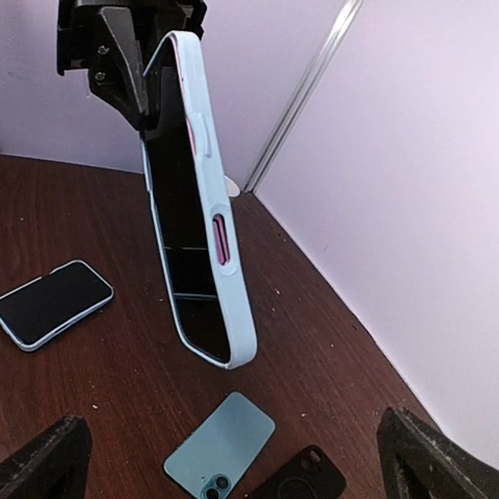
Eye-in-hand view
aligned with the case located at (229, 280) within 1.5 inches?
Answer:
Yes.
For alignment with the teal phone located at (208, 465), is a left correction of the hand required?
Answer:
Yes.
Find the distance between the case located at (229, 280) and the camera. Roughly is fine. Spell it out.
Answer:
Five inches.
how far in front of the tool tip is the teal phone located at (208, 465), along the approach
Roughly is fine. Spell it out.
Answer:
Five inches.
